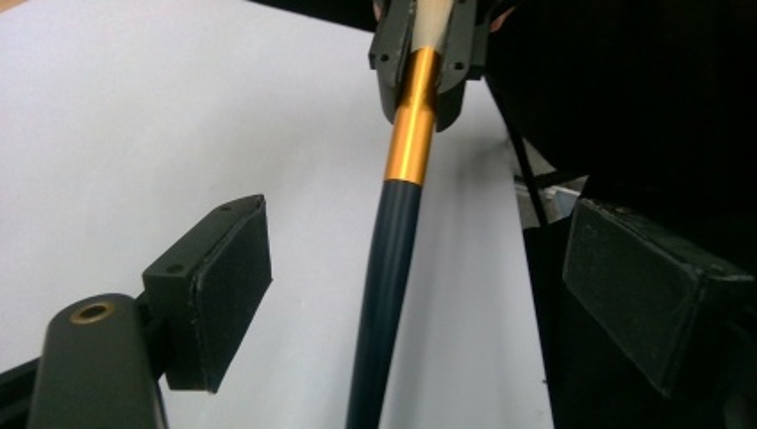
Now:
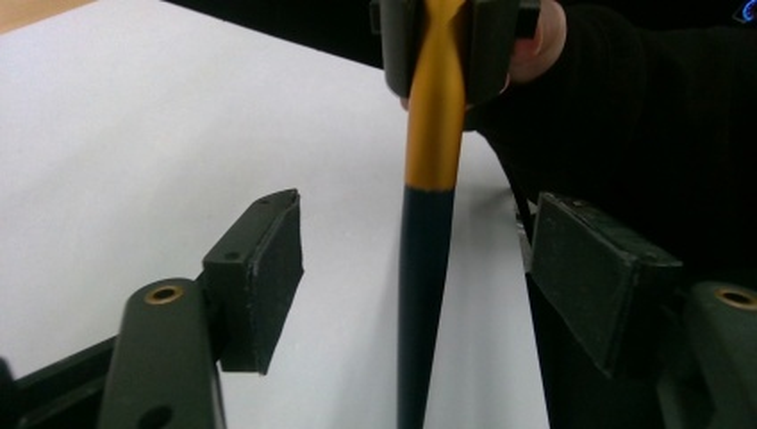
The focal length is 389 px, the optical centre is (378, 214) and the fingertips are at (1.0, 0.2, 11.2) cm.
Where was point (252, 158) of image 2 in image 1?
[250, 129]
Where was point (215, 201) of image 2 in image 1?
[216, 172]
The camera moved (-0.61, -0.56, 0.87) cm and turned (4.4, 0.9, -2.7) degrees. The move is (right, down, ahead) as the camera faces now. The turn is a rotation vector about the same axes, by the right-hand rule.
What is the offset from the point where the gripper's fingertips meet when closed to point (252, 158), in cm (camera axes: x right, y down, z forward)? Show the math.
In image 1: (250, 129)
Lens distortion: small
With the camera's turn undone = (250, 129) rotated by (-4.4, -0.9, 2.7) degrees = (248, 153)
Parallax in y = 153 - 158 = -5 px, too small to triangulate
Depth by eye ≈ 31.8 cm
Right of the camera = (x - centre x) × depth / focal length = (252 - 378) × 31.8 / 389 = -10.3 cm
Down from the camera = (y - centre y) × depth / focal length = (158 - 214) × 31.8 / 389 = -4.6 cm
Offset = (right, down, depth) - fingertips = (-10.3, -4.6, 31.8) - (1.0, 0.2, 11.2) = (-11.3, -4.8, 20.6) cm
Would closing now pinch that exact spot? no
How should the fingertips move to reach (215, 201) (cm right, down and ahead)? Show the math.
In image 1: (216, 172)
Lens distortion: small
With the camera's turn undone = (216, 172) rotated by (-4.4, -0.9, 2.7) degrees = (211, 194)
Parallax in y = 194 - 201 = -7 px, too small to triangulate
Depth by eye ≈ 27.6 cm
Right of the camera ≈ -11.7 cm
Down from the camera ≈ -1.0 cm
Offset = (right, down, depth) - fingertips = (-11.7, -1.0, 27.6) - (1.0, 0.2, 11.2) = (-12.7, -1.2, 16.4) cm
Would closing now pinch that exact spot? no
